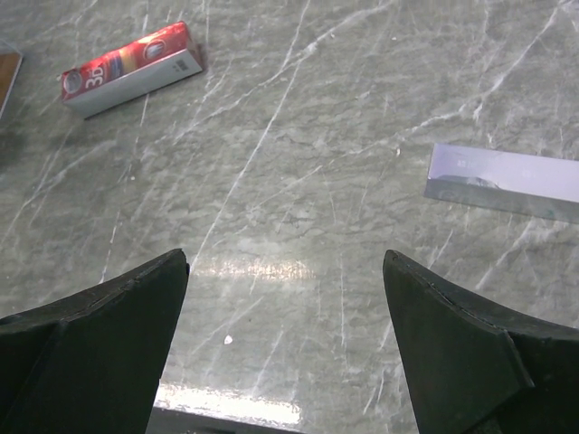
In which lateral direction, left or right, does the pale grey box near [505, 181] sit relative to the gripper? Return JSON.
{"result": "right"}
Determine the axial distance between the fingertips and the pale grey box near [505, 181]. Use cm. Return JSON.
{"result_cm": 13.5}
